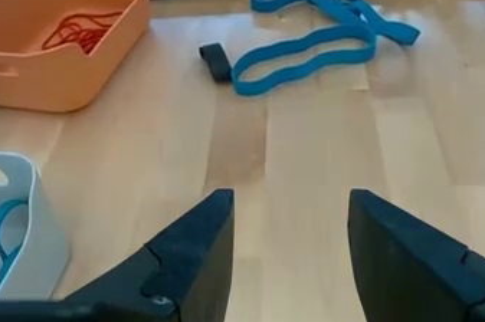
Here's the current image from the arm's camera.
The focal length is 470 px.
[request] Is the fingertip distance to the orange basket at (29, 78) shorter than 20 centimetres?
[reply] No.
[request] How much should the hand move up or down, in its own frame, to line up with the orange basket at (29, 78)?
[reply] Down by 4.1 centimetres.
